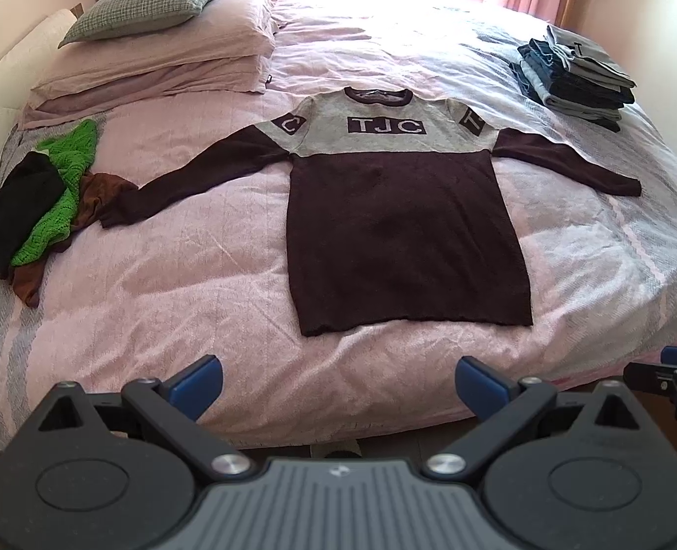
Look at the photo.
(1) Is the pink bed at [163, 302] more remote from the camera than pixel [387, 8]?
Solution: no
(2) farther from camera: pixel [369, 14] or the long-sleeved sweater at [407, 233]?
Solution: Comparing how far pixel [369, 14] and the long-sleeved sweater at [407, 233] are from the camera, the farther is pixel [369, 14].
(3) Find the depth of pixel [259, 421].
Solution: The camera depth at pixel [259, 421] is 43 cm.
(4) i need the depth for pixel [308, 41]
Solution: Relative to the camera, pixel [308, 41] sits at a depth of 100 cm.
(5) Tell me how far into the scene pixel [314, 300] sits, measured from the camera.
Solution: The distance from the camera to pixel [314, 300] is 49 cm.
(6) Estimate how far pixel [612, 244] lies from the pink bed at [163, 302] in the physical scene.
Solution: The pink bed at [163, 302] and pixel [612, 244] sit about 79 cm from each other.
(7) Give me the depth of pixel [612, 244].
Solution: The z-distance from the camera to pixel [612, 244] is 57 cm.
